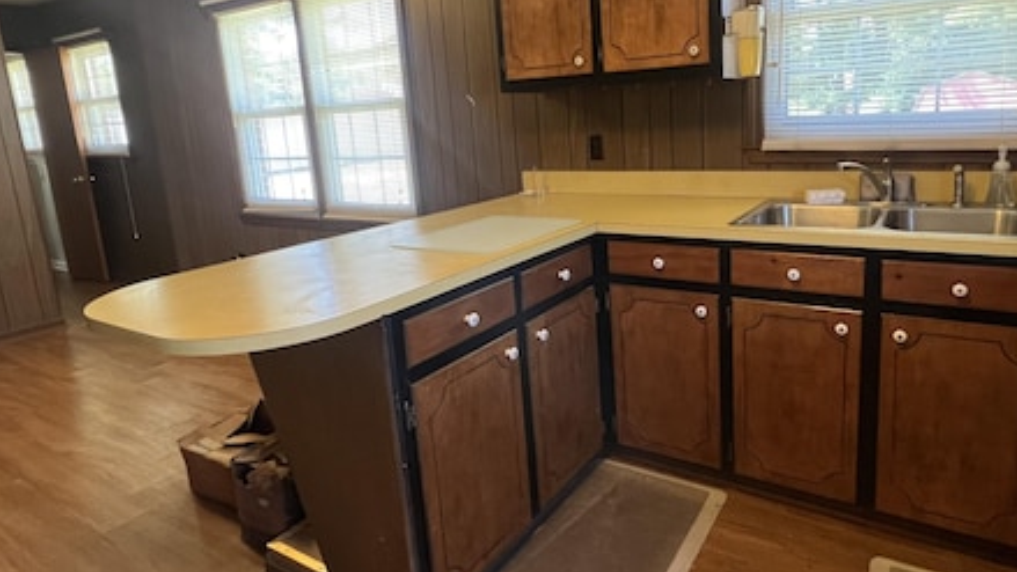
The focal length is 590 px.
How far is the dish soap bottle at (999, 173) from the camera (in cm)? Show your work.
Endpoints: (1007, 147), (995, 208)
Physical size ≈ 20.2 cm
Apparent size = √((1007 − 995)² + (208 − 147)²) = 62 px
Distance from the camera = focal length × physical size / apparent size = 590 × 20.2 / 62 = 192.2 cm
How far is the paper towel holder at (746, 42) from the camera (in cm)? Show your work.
Endpoints: (743, 6), (743, 79)
Physical size ≈ 25.1 cm
Apparent size = 79 − 6 = 73 px
Distance from the camera = focal length × physical size / apparent size = 590 × 25.1 / 73 = 202.9 cm
